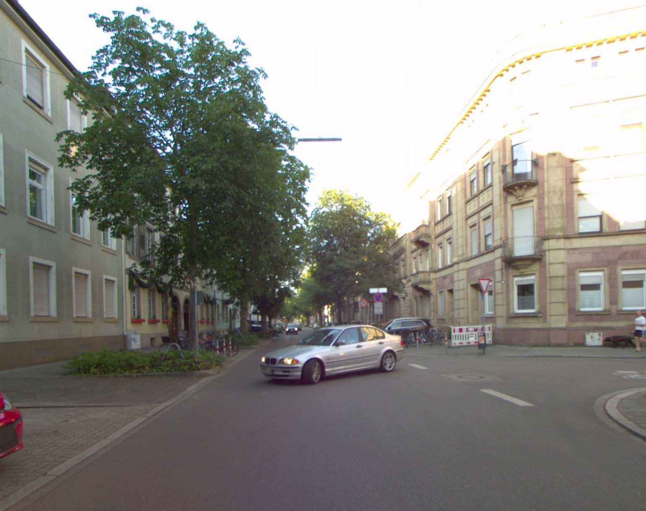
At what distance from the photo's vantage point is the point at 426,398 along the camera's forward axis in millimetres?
7343

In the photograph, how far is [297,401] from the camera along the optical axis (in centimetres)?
758

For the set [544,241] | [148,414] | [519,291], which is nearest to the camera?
[148,414]

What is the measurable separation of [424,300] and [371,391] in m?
24.6

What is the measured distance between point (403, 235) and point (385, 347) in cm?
2842

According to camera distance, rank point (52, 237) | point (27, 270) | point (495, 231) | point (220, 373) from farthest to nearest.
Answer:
point (495, 231) > point (52, 237) > point (27, 270) > point (220, 373)

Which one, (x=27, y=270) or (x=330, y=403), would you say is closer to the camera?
(x=330, y=403)

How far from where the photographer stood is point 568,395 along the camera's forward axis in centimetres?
745

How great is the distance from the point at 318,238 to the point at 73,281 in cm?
2448

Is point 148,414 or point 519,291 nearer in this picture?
point 148,414

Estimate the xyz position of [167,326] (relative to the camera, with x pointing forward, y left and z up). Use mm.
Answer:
(27003, 10896, -5114)

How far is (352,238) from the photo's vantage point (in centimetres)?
3498

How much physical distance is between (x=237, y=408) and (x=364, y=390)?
9.62 ft

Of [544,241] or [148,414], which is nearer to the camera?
[148,414]

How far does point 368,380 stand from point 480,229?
1540 centimetres

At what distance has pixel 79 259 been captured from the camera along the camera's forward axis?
17.0 metres

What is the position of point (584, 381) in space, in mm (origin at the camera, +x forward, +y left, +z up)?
(9016, -6675, -3163)

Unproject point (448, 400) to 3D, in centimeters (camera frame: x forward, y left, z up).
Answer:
(713, -252, -287)

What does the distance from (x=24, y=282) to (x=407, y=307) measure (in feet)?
96.1

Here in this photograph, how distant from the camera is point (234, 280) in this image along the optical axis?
25.0 m

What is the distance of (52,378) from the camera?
11.3 meters

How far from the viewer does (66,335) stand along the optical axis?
15368 mm

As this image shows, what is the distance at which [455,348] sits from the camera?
60.1 feet
